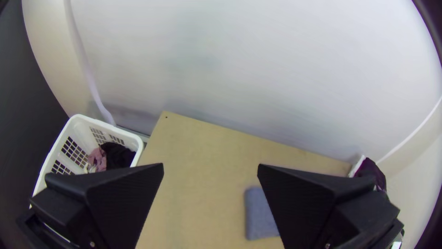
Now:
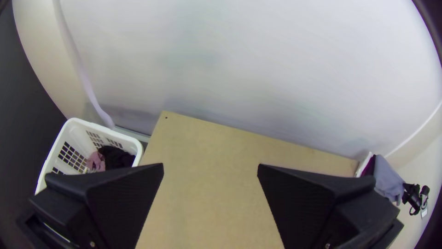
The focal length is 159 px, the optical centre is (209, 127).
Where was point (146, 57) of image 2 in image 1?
[150, 60]
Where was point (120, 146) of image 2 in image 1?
[122, 143]
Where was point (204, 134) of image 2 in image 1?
[201, 133]
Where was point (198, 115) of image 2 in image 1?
[197, 116]
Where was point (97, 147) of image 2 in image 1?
[99, 144]
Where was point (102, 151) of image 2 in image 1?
[104, 147]
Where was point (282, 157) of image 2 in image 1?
[276, 157]
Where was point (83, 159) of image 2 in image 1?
[84, 155]
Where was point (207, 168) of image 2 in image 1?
[203, 165]
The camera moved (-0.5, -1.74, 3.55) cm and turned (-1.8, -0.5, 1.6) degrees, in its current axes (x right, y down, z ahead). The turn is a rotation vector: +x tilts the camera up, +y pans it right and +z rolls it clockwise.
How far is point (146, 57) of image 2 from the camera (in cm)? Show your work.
In image 1: (150, 60)
Lens distortion: too large to triangulate
Depth by eye ~ 43.3 cm
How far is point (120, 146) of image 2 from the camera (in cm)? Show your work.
In image 1: (122, 143)
Lens distortion: too large to triangulate
Depth by eye ~ 53.0 cm
